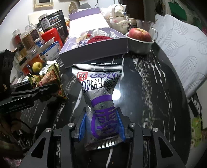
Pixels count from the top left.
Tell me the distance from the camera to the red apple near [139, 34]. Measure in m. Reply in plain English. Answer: The camera sees the red apple near [139, 34] at a depth of 0.171 m.
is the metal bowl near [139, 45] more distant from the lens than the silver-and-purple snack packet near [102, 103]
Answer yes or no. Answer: Yes.
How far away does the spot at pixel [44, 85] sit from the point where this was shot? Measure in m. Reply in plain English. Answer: Relative to the camera, the spot at pixel [44, 85] sits at a depth of 0.126 m.
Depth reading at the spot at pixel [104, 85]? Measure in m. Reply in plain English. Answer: In this image, the depth of the spot at pixel [104, 85] is roughly 0.087 m.
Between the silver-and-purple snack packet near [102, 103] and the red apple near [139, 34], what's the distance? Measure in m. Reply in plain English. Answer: As the crow flies, the silver-and-purple snack packet near [102, 103] to the red apple near [139, 34] is 0.221 m.
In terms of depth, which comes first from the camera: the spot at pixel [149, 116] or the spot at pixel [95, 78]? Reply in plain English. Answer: Depth-wise, of the spot at pixel [149, 116] and the spot at pixel [95, 78], the nearer is the spot at pixel [95, 78].
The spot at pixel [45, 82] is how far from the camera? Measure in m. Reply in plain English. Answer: The distance between the lens and the spot at pixel [45, 82] is 0.131 m.
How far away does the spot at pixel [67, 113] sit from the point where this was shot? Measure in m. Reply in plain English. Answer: The spot at pixel [67, 113] is at a depth of 0.152 m.
